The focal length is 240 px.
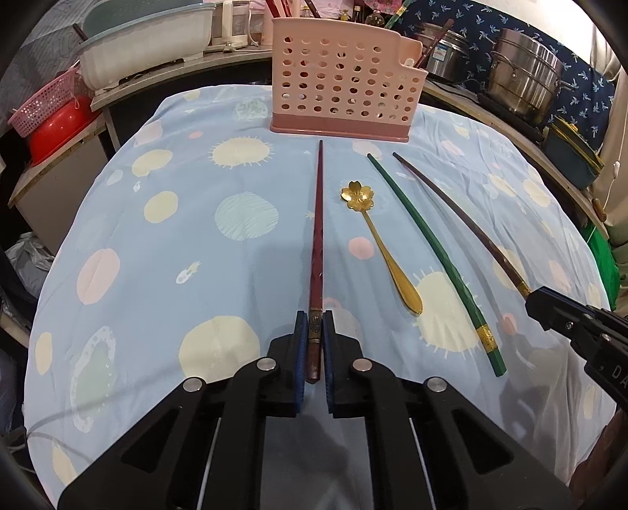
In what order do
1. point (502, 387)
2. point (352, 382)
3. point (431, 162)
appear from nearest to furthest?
1. point (352, 382)
2. point (502, 387)
3. point (431, 162)

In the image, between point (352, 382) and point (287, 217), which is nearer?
point (352, 382)

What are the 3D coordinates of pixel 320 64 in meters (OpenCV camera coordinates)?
(0.007, -0.204, 0.201)

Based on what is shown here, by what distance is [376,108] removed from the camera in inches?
9.66

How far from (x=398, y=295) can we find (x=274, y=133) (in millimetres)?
227

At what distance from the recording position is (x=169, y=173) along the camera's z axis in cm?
20.0

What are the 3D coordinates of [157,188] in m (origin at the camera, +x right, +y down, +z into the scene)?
(-0.147, -0.063, 0.186)

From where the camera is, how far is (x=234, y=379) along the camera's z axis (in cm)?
6.9

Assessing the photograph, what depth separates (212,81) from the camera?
50.3 cm

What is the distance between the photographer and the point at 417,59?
220 millimetres

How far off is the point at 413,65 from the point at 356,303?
1.020ft

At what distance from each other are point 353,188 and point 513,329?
6.96 inches

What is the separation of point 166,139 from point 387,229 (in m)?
0.289

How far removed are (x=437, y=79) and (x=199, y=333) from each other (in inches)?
43.90

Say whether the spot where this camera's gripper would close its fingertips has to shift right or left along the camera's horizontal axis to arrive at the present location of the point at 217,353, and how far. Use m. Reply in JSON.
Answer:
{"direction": "left", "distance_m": 0.052}

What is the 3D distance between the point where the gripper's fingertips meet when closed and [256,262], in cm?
5.2

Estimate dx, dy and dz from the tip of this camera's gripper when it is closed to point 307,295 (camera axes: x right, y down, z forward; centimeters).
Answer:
(-0.4, -1.1, 1.1)

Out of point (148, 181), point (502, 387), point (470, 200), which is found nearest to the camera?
point (502, 387)

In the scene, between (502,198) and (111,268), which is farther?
(502,198)

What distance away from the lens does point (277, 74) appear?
0.211 metres

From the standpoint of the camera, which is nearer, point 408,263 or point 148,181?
point 408,263

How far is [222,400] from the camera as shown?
6.6 cm

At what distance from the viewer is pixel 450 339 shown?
0.419 ft

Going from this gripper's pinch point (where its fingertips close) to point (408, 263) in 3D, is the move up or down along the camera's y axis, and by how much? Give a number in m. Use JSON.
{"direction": "up", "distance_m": 0.028}

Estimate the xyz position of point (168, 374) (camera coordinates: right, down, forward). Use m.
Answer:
(-0.078, 0.064, 0.101)

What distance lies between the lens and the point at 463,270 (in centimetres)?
16.3
